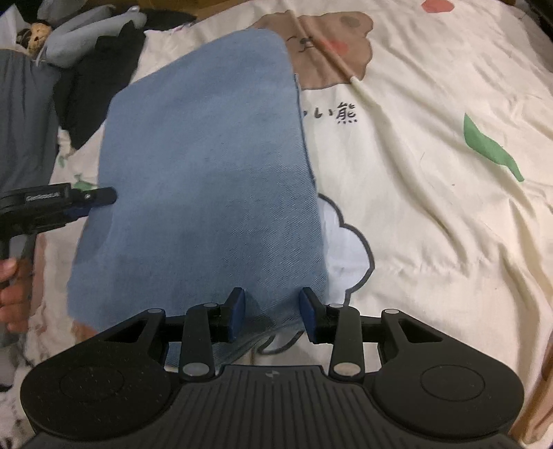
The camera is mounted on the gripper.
What's the range from the camera to the surface at x=214, y=297? Reply in plain English.
Answer:
In camera coordinates, the surface at x=214, y=297 has a depth of 16.9 centimetres.
Quick one: depth of the surface at x=320, y=340? Reply in plain English.
Answer:
The depth of the surface at x=320, y=340 is 9.8 centimetres.
depth check: the surface at x=347, y=325 vs the surface at x=113, y=201, which is farther
Reply in plain English.
Answer:
Of the surface at x=347, y=325 and the surface at x=113, y=201, the more remote from the camera is the surface at x=113, y=201.
